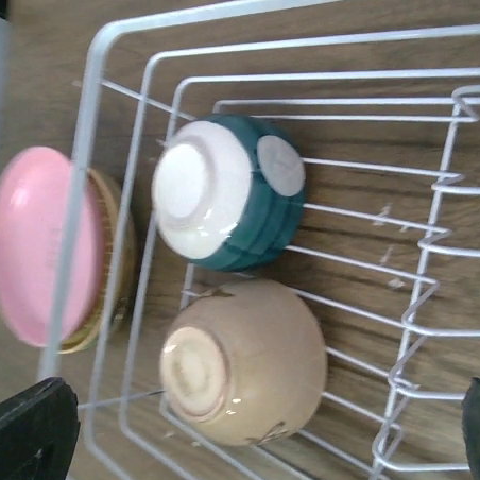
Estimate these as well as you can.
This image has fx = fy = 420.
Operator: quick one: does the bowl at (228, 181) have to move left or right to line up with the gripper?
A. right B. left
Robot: A
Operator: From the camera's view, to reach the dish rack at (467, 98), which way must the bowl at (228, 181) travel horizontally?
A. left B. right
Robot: B
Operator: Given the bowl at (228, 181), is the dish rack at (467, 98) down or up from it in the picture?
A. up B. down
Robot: A
